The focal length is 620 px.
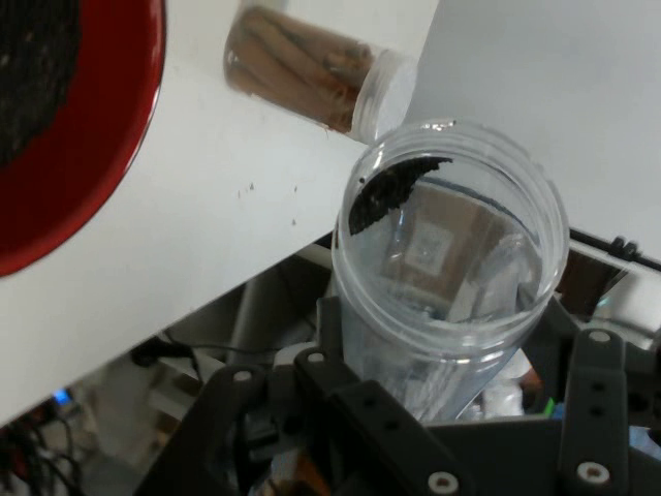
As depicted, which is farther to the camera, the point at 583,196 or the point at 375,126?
the point at 583,196

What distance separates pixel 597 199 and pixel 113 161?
100.3 centimetres

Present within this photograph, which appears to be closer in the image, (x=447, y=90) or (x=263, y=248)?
(x=263, y=248)

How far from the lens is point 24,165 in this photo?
27.1cm

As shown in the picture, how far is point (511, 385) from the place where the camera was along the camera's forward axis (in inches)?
91.32

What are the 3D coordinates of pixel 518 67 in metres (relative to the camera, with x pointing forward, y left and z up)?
(1.080, -0.321, 0.309)

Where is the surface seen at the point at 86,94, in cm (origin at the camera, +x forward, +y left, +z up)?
(27.8, 10.8, 6.8)

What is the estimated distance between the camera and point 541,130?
3.623ft

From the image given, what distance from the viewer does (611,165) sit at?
3.528 ft

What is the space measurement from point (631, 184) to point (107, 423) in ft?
4.03

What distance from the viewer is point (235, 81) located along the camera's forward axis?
0.44 m

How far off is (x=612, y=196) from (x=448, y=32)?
1.331 ft

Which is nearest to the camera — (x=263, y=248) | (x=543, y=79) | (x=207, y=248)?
(x=207, y=248)

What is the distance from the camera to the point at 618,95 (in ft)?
3.38

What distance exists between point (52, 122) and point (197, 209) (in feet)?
0.66

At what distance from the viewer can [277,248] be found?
2.145ft

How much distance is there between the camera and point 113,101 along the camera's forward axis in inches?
10.97
